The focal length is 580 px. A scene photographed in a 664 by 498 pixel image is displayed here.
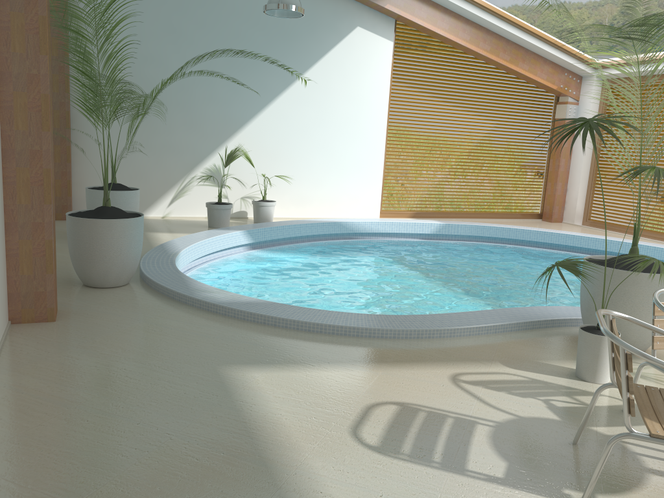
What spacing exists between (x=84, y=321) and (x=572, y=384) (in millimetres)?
3428

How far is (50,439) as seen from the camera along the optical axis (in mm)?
2629

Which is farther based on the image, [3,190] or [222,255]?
[222,255]

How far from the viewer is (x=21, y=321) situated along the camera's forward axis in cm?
411

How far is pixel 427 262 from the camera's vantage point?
28.0 ft

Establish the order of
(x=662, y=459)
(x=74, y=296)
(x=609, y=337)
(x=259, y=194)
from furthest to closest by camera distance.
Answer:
(x=259, y=194), (x=74, y=296), (x=662, y=459), (x=609, y=337)

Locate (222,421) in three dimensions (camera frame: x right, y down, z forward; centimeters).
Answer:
(-55, 87, 290)

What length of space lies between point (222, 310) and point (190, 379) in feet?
4.10

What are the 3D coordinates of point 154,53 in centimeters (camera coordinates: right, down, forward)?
(-277, -306, 899)

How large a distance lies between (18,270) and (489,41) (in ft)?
31.2

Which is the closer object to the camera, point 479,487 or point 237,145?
point 479,487

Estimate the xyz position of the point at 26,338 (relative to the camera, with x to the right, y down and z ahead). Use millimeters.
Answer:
(-2042, 597, 3849)

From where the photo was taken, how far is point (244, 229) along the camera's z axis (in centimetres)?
841

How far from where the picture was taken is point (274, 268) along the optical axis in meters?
7.54

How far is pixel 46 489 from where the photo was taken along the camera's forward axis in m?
2.27

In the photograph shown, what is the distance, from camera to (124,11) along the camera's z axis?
8715 mm

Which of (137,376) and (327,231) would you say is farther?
(327,231)

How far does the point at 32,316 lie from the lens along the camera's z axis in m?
4.13

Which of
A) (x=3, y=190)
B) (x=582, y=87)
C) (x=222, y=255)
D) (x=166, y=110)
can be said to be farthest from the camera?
(x=582, y=87)

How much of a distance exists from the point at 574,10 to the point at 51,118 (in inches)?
633

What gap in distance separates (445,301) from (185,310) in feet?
9.92

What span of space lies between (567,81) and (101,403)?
37.6ft

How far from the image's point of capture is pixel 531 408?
10.7 ft
